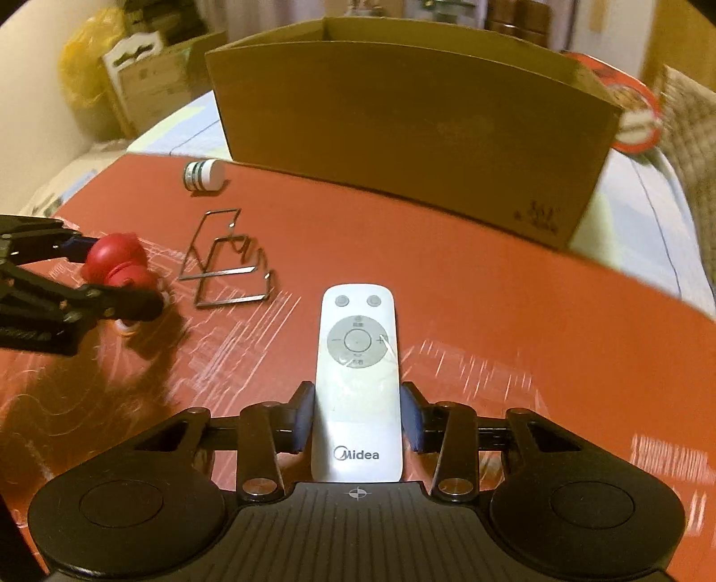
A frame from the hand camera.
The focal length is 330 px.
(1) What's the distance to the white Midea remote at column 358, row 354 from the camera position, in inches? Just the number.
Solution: 6.0
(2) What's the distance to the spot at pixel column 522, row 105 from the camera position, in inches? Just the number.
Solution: 6.2
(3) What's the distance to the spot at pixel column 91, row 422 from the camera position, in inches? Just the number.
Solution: 6.1
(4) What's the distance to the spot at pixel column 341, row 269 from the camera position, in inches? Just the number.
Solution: 8.7
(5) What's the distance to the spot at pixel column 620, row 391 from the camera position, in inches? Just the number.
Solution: 6.3
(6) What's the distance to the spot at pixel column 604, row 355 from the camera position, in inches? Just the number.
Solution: 6.9
